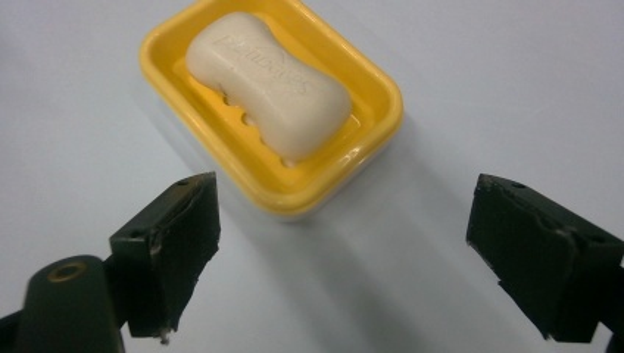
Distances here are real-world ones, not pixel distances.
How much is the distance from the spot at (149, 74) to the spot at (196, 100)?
2.6 centimetres or so.

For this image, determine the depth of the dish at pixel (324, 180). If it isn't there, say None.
14.6 centimetres, roughly.

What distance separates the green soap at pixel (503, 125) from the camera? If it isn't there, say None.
None

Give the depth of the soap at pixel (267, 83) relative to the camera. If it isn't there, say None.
Looks like 15.4 centimetres.

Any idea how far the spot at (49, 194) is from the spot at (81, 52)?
Roughly 9.8 centimetres in a straight line.

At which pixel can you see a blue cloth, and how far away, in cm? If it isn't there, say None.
None

